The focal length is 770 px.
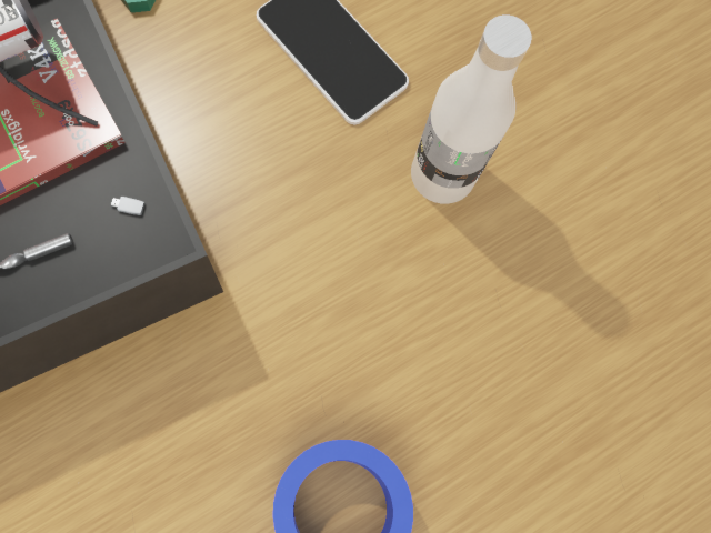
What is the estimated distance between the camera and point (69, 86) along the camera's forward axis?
0.689 meters

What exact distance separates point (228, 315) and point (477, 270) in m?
0.223

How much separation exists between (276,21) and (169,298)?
0.296 meters

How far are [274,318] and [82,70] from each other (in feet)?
0.946

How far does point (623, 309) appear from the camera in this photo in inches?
27.18

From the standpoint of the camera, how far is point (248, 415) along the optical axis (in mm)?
645

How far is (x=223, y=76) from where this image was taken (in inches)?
28.51

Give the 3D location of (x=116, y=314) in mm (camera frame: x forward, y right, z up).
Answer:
(586, -184, -37)

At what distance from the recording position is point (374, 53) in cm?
73.1

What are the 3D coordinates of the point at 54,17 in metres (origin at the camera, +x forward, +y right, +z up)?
(0.726, -0.288, 0.239)

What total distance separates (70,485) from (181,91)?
1.195ft

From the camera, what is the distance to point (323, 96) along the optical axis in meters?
0.723

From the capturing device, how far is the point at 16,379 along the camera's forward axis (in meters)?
0.621

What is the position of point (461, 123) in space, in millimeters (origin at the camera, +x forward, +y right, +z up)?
(562, 77, 103)

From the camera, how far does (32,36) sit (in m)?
0.610

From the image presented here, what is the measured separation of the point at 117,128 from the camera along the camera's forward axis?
682 millimetres
